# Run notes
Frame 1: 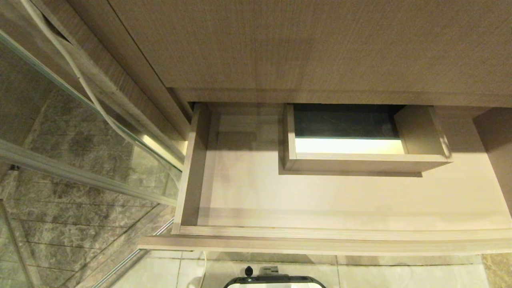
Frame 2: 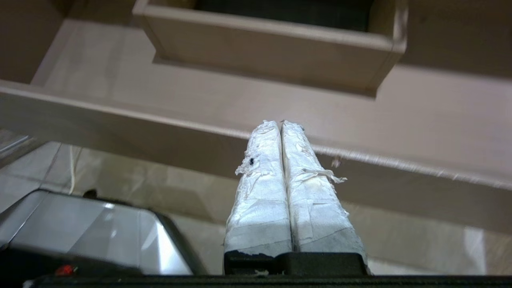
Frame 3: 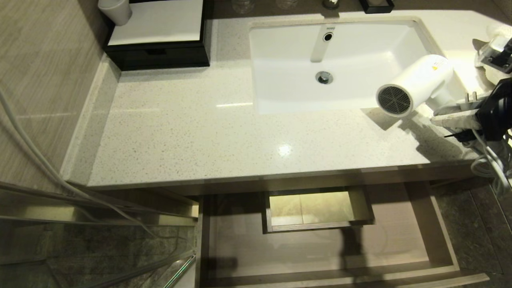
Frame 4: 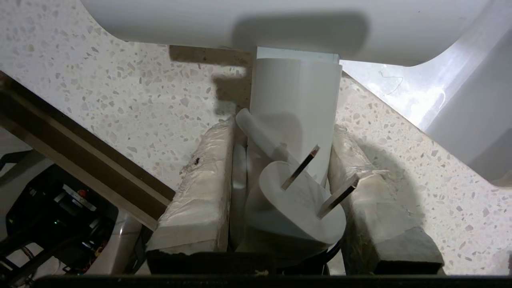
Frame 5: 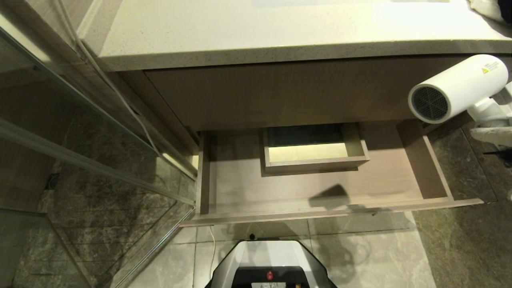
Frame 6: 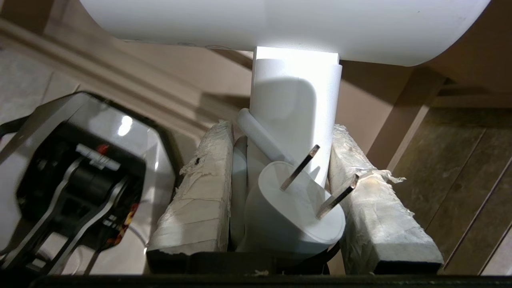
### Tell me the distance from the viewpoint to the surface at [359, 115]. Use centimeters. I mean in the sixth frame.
Approximately 67.6 centimetres.

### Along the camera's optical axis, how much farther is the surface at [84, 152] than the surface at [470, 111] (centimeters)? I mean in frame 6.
By about 12.6 centimetres.

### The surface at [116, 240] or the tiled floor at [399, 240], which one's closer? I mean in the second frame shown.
The surface at [116, 240].

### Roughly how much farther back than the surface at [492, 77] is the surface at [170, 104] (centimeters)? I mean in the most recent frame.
Something like 21.9 centimetres.

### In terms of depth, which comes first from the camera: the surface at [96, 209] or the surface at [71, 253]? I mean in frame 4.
The surface at [96, 209].

